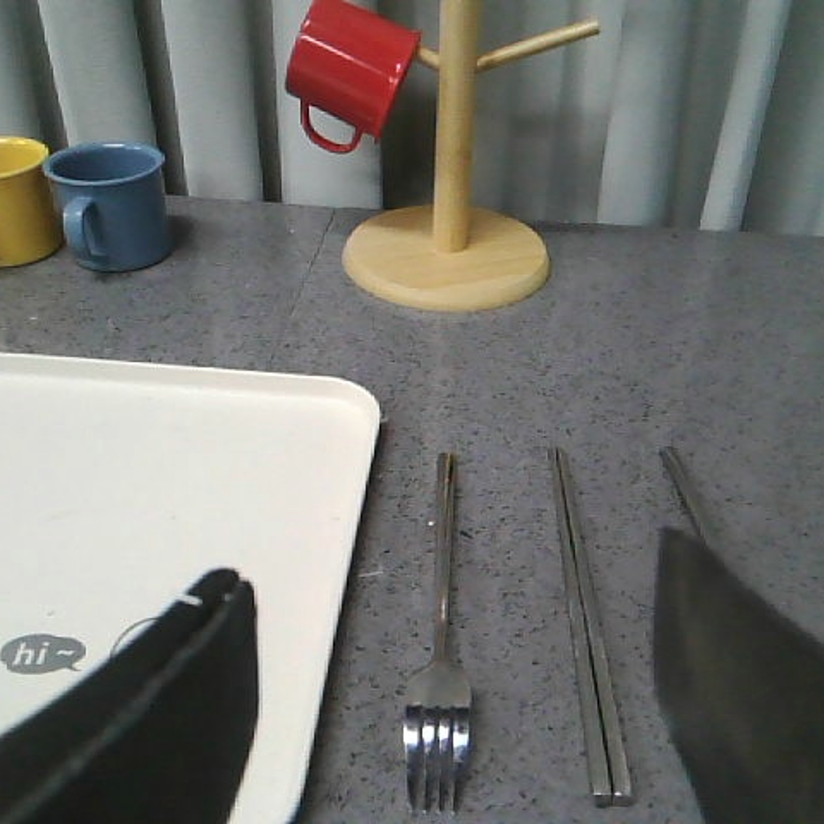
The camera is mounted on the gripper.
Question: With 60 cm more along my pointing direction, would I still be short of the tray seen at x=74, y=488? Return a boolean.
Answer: false

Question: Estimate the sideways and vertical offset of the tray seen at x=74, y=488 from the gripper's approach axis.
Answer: left: 7.1 in and down: 4.5 in

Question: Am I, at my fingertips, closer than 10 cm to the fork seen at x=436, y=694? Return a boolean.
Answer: false

